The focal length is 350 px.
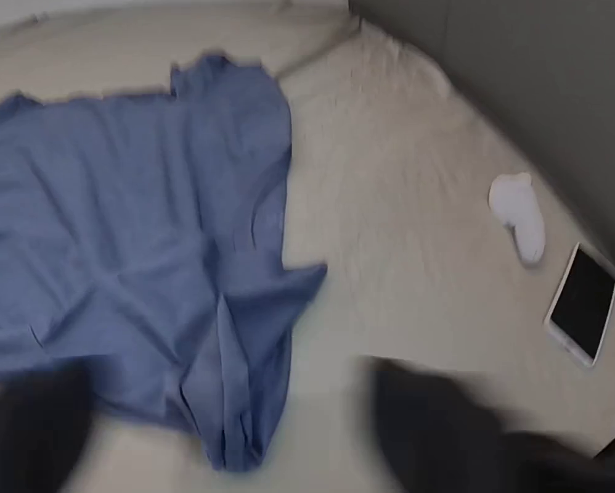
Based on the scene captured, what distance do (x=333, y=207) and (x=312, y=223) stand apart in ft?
0.116

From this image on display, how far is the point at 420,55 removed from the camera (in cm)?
76.2

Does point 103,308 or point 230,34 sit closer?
point 103,308

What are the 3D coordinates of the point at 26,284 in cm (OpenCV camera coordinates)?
(-24.4, 4.1, 24.0)

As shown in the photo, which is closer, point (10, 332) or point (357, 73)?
point (10, 332)

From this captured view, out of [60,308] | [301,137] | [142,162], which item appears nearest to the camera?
[60,308]

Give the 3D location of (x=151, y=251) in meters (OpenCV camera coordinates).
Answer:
(-0.138, 0.006, 0.291)

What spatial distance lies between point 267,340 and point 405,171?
0.936ft

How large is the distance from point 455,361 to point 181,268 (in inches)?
9.54

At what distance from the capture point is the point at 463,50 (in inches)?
23.55

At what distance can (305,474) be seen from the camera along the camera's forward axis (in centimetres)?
20.3

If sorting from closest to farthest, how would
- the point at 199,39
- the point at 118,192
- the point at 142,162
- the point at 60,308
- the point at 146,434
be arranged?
the point at 146,434 → the point at 60,308 → the point at 118,192 → the point at 142,162 → the point at 199,39

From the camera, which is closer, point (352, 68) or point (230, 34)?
point (352, 68)

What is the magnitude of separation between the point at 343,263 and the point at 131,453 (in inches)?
9.03

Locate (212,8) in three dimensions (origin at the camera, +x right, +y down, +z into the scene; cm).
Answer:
(-28.8, -80.3, 97.1)

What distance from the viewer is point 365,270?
318 millimetres

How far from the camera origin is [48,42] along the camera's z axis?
2.278 feet

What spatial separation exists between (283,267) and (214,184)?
12.8 centimetres

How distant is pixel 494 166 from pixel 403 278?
29.2 cm

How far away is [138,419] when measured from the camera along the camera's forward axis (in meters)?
0.203

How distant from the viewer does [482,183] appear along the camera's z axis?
1.462ft

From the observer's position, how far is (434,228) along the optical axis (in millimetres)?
369

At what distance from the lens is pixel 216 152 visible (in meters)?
0.399
